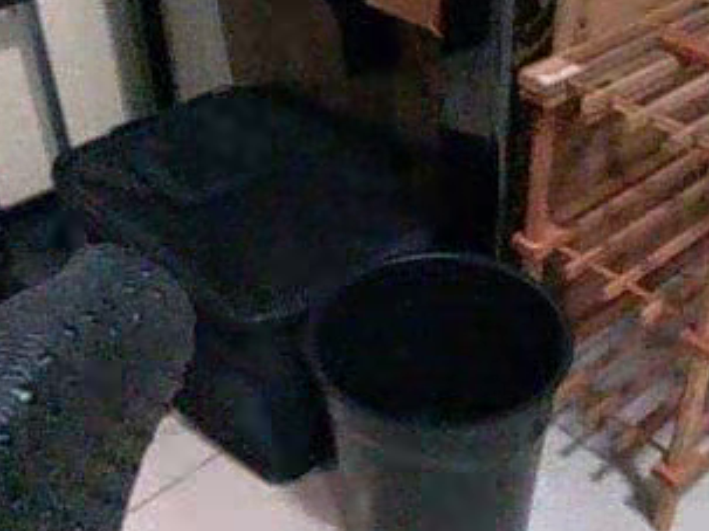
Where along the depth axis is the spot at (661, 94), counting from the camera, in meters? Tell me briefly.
The camera is separated from the spot at (661, 94) by 0.816 meters.
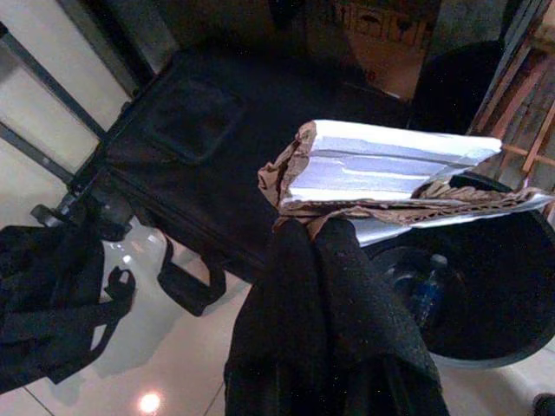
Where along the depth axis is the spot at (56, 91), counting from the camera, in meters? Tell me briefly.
The camera is separated from the spot at (56, 91) by 0.647 meters.
